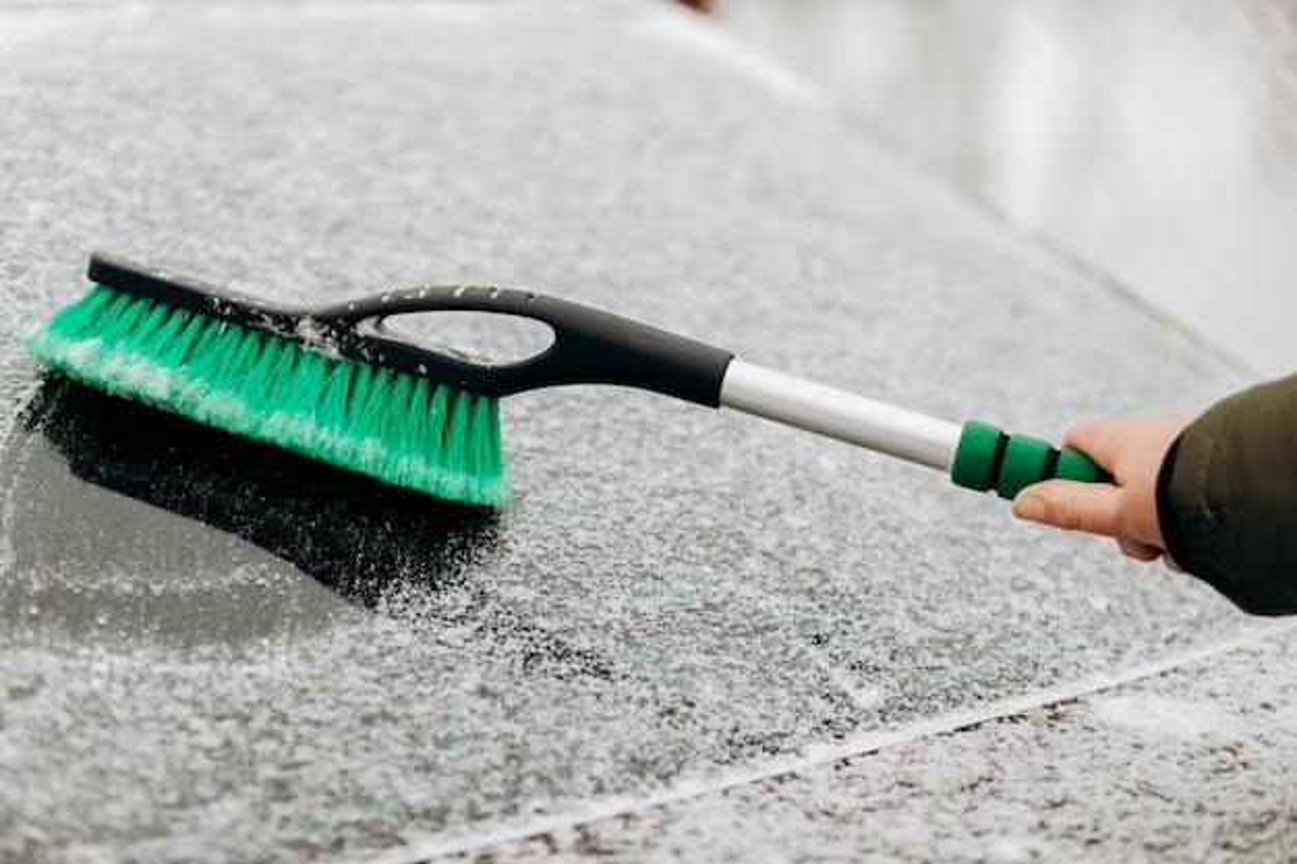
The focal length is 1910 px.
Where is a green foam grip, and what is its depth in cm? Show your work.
Location: (1016, 461)
Endpoints: (956, 454), (1111, 477)
Size in the image = sqrt((1111 - 956)**2 + (477 - 454)**2) = 157 px
Physical size ~ 7.4 cm
Depth = focal length * physical size / size in the image = 1910 * 7.4 / 157 = 90.0 cm
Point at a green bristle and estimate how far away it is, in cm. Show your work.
Location: (280, 394)
Endpoints: (27, 332), (500, 461)
Size in the image = sqrt((500 - 27)**2 + (461 - 332)**2) = 490 px
Physical size ~ 24.6 cm
Depth = focal length * physical size / size in the image = 1910 * 24.6 / 490 = 95.9 cm
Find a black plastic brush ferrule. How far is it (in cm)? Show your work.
Location: (367, 340)
Endpoints: (88, 272), (722, 371)
Size in the image = sqrt((722 - 88)**2 + (371 - 272)**2) = 642 px
Physical size ~ 31.6 cm
Depth = focal length * physical size / size in the image = 1910 * 31.6 / 642 = 94.0 cm
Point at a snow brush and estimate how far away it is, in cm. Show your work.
Location: (446, 386)
Endpoints: (23, 336), (1109, 477)
Size in the image = sqrt((1109 - 23)**2 + (477 - 336)**2) = 1095 px
Physical size ~ 54.8 cm
Depth = focal length * physical size / size in the image = 1910 * 54.8 / 1095 = 95.6 cm
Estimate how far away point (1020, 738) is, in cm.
93.0
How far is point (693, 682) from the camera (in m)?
0.918
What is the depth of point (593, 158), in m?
1.390
